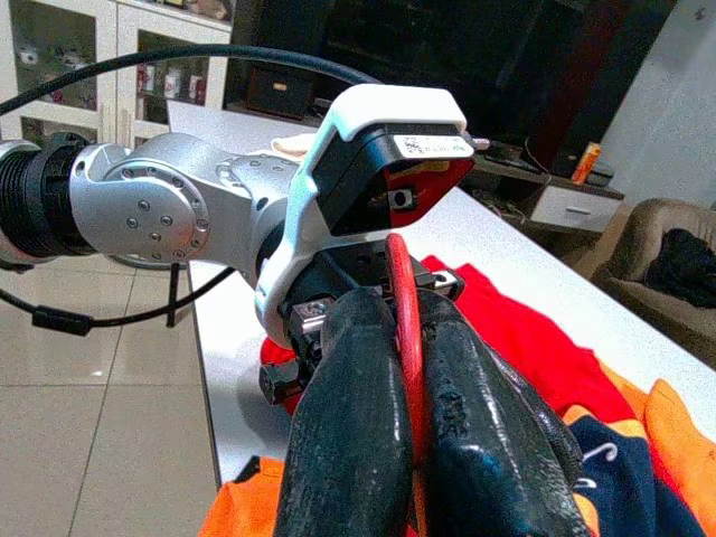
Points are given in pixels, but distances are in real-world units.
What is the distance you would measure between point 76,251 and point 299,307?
0.158 metres

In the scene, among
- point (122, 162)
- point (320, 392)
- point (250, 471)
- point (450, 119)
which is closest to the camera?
point (320, 392)

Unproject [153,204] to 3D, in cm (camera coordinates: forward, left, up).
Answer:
(22.1, 10.0, 2.9)

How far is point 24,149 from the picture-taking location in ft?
0.789

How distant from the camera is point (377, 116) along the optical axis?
131 mm

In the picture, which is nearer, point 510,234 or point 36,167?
point 36,167

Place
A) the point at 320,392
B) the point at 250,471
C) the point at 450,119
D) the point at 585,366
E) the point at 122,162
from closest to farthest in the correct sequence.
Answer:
the point at 320,392 → the point at 450,119 → the point at 122,162 → the point at 250,471 → the point at 585,366

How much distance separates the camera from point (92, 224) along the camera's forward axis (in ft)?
0.752

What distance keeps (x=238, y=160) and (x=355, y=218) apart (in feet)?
0.376

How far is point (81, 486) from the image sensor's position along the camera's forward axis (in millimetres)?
915

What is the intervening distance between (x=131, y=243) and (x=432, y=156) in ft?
0.573

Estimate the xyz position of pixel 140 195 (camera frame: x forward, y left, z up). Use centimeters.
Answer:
(21.9, 10.5, 3.3)

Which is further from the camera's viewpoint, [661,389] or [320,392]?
[661,389]

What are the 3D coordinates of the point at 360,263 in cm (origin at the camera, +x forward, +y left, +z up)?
(19.1, -0.1, 0.0)

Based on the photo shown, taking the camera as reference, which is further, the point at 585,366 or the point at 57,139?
the point at 585,366

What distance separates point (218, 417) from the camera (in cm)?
34.2

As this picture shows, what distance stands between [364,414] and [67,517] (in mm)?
1088

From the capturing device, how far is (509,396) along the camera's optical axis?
6.2cm

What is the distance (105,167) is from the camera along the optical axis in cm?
23.0

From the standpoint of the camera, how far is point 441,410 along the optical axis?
2.39 inches

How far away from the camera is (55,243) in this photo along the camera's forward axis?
24.2cm

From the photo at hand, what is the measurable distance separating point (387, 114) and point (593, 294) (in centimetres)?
74.6

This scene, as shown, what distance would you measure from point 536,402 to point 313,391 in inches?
1.85
